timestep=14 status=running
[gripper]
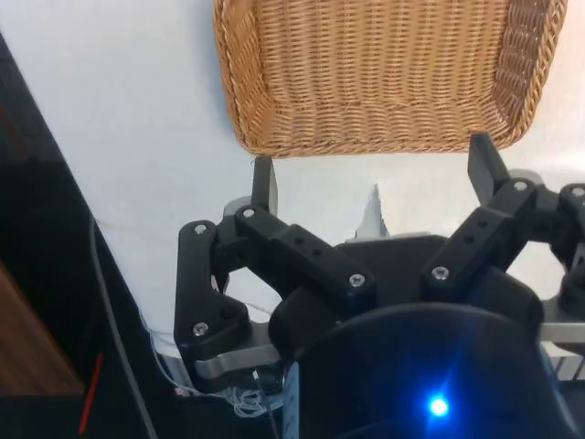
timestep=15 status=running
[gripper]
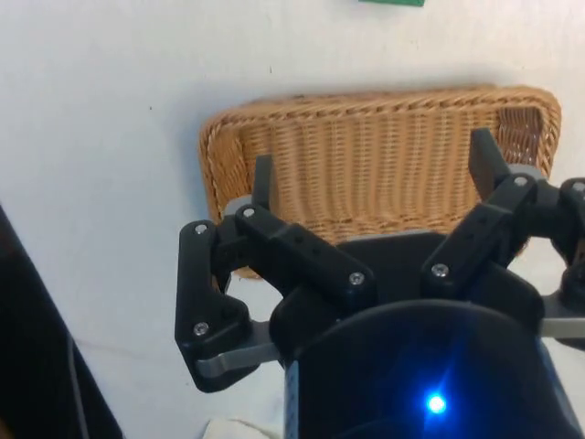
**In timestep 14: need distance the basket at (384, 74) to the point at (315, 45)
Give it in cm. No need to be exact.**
8

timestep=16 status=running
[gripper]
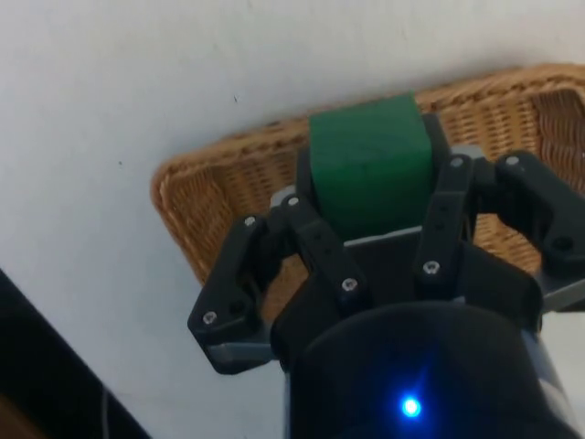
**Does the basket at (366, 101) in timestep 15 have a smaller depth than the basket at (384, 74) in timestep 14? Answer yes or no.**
yes

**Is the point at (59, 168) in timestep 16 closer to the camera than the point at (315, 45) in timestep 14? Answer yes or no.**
yes

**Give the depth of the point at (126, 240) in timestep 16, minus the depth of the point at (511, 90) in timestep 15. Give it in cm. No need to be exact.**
7

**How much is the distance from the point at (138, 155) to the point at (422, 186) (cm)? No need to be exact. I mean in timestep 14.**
35

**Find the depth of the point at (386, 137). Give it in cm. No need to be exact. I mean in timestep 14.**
58

